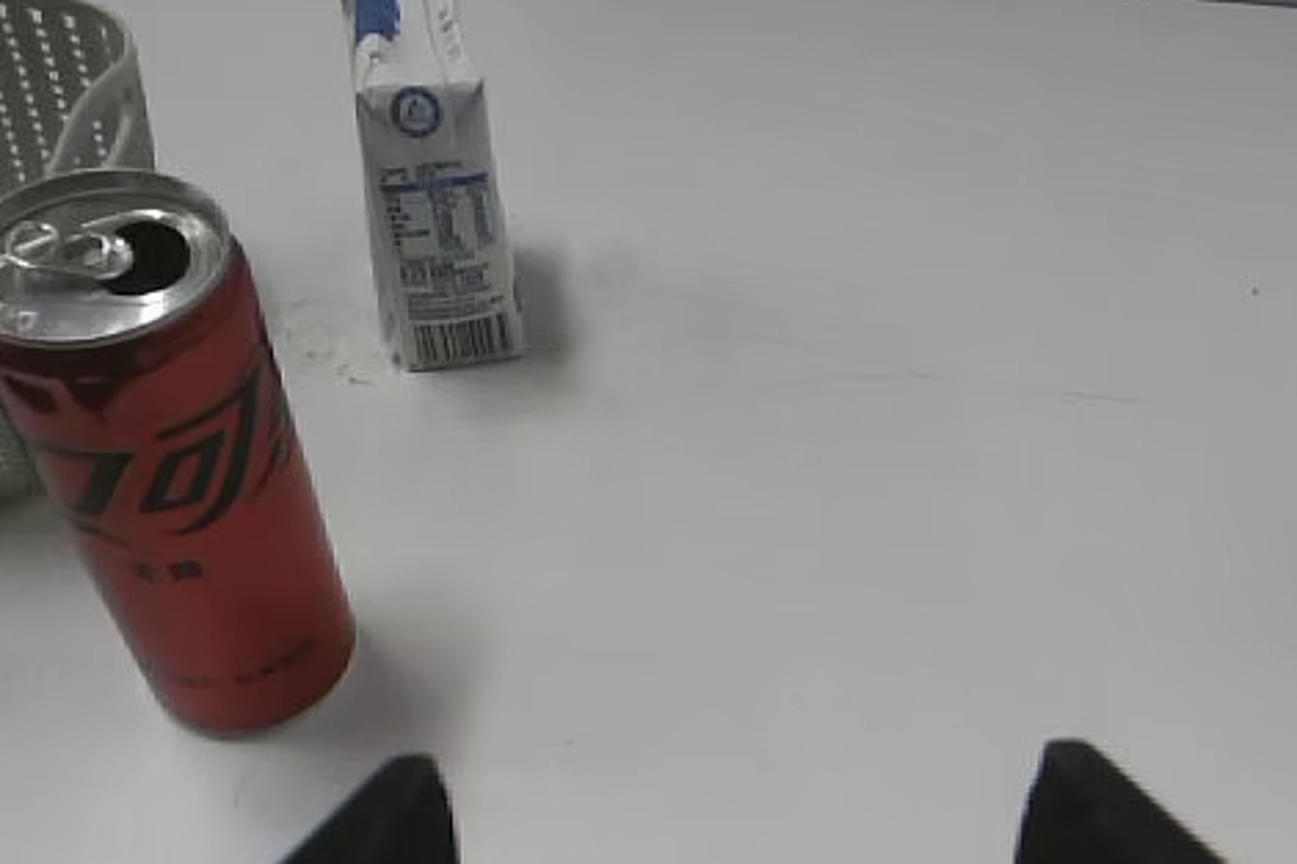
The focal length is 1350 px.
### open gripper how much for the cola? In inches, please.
approximately 2.1 in

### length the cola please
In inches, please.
approximately 5.8 in

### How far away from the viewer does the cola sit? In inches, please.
approximately 11.3 in

